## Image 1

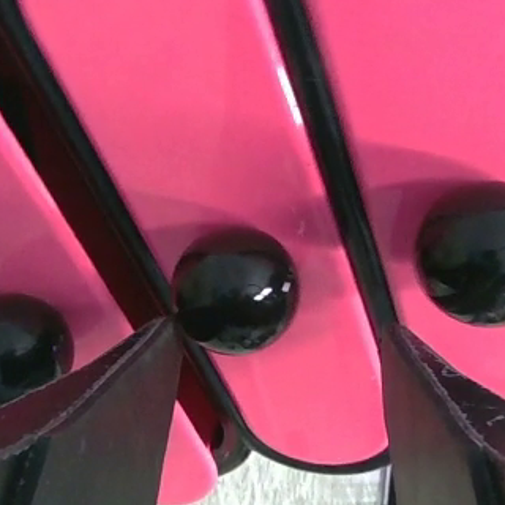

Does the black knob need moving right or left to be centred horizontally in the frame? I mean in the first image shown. right
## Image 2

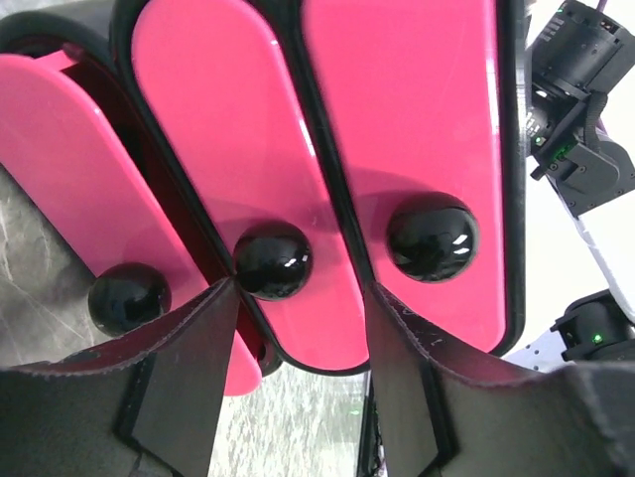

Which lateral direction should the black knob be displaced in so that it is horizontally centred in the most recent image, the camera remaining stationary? right
